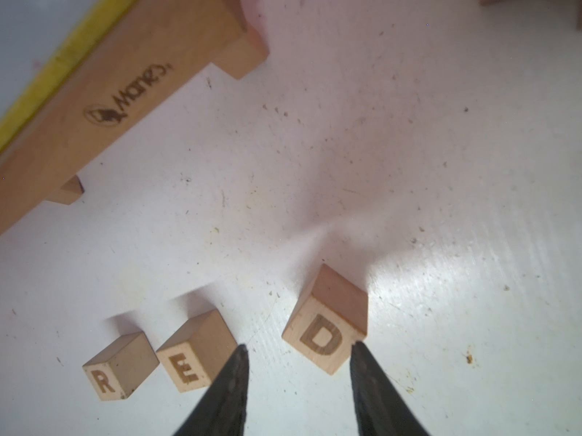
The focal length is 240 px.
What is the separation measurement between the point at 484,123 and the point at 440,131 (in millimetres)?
16

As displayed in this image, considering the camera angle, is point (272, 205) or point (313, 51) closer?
point (313, 51)

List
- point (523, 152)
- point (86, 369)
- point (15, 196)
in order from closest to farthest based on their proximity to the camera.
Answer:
point (523, 152) < point (15, 196) < point (86, 369)

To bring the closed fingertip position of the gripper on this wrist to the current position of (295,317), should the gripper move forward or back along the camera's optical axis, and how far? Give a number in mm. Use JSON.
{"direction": "forward", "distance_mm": 21}

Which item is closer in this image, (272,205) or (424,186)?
(424,186)

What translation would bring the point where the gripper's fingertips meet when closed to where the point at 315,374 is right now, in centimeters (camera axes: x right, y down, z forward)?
(1.0, 4.3, 6.2)

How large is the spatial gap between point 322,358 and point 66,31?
0.504ft

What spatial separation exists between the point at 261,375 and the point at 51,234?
19.5 cm

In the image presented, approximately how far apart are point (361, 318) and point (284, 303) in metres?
0.053

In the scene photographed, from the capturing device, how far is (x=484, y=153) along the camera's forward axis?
0.098 meters

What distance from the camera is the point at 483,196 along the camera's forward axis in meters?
0.102

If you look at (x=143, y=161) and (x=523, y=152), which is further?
(x=143, y=161)

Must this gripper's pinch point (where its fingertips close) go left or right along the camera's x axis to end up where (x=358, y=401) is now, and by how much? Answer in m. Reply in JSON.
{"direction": "right", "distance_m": 0.018}

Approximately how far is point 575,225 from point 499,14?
83 mm

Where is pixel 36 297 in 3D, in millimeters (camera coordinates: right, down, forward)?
(-235, 69, 239)

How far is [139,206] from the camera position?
168mm

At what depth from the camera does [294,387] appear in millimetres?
166

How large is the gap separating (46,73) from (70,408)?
333 millimetres

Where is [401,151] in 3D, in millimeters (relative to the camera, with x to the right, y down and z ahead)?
(50, -28, 108)

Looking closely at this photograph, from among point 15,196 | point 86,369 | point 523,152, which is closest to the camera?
point 523,152

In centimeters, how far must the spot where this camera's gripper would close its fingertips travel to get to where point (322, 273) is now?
4.1

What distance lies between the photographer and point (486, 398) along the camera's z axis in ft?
0.407

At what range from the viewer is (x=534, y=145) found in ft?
0.300

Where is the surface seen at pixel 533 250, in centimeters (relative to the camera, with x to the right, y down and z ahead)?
(10.6, 1.3, 10.0)

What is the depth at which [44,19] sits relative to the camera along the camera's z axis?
0.268ft

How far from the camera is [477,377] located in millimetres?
123

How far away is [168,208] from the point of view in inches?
6.31
